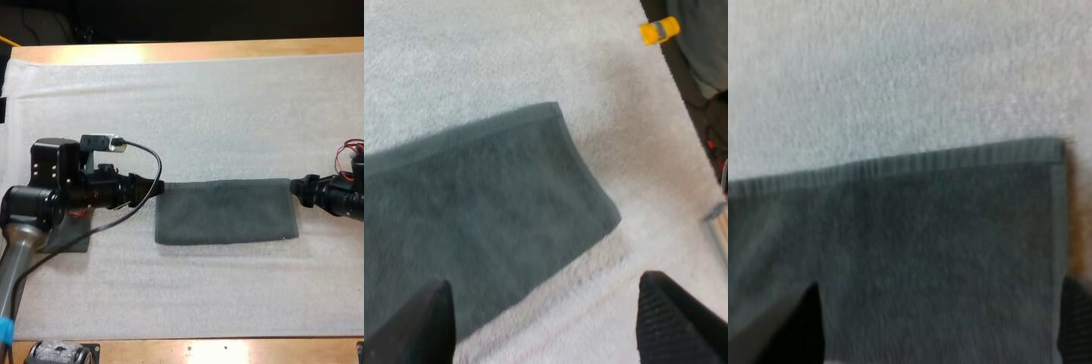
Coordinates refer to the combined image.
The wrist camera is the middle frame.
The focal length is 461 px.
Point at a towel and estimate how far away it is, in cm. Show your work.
Location: (443, 220)
Endpoints: (410, 143), (470, 334)
Size in the image = √((470 - 410)² + (334 - 143)²) = 200 px
True size ≈ 14.2 cm
Distance = focal length · true size / size in the image = 461 · 14.2 / 200 = 32.7 cm
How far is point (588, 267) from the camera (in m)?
0.42
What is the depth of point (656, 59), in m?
0.61
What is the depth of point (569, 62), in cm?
48.2
